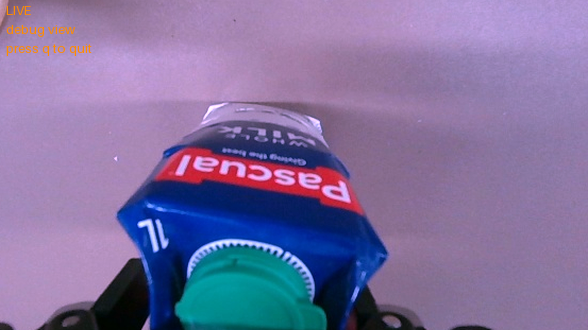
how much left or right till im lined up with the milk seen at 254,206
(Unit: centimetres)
0.7 to the right

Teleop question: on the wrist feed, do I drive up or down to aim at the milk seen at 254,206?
up

